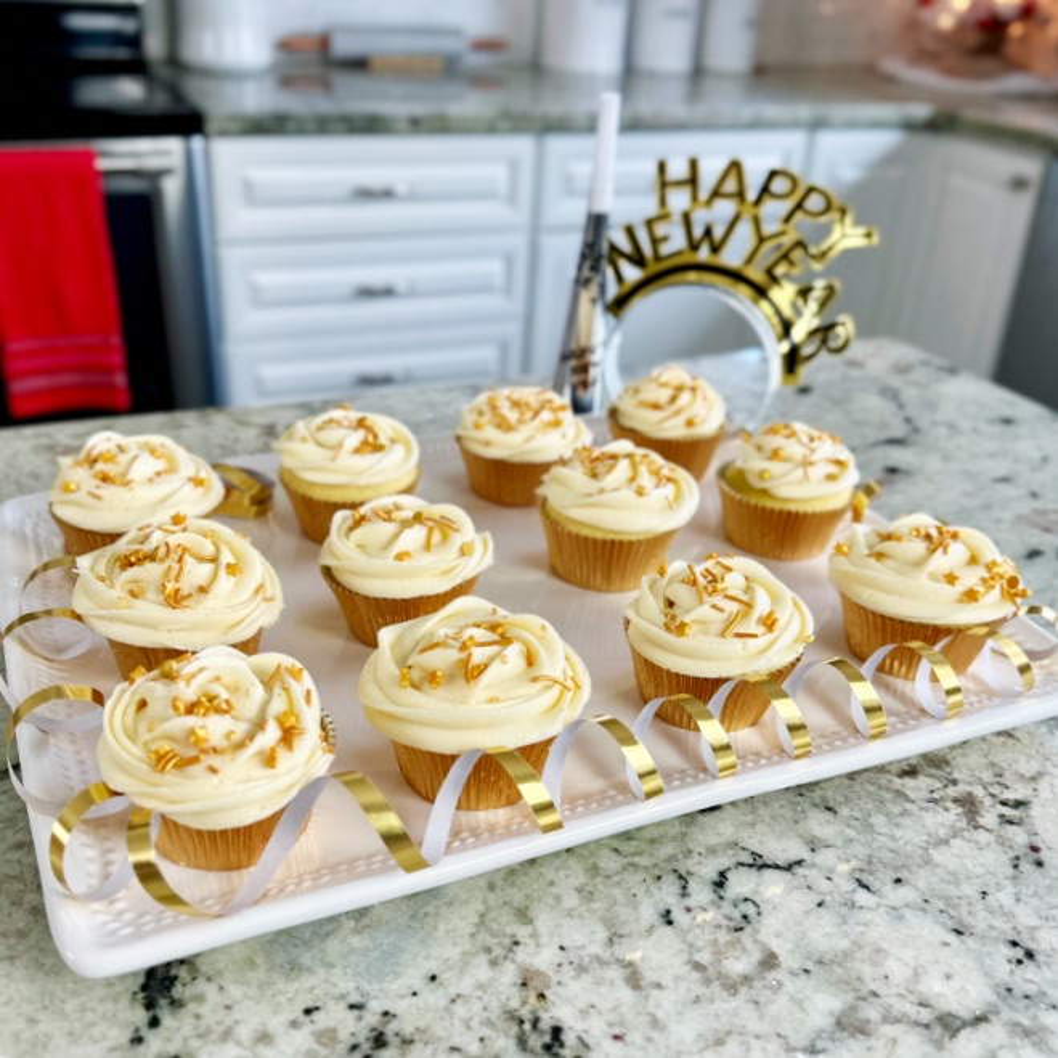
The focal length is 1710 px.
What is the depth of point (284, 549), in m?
0.78
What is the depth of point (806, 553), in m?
0.80
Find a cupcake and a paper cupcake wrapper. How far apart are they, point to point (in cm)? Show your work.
Cupcake: pixel (214, 750), depth ~ 56.0 cm
Paper cupcake wrapper: pixel (479, 779), depth ~ 59.1 cm
Difference in the image plane ~ 8.7 cm
Depth difference = 59.1 - 56.0 = 3.1 cm
Distance = sqrt(difference in the image plane**2 + depth difference**2) = sqrt(8.7**2 + 3.1**2) = 9.2 cm
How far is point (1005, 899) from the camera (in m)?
0.58
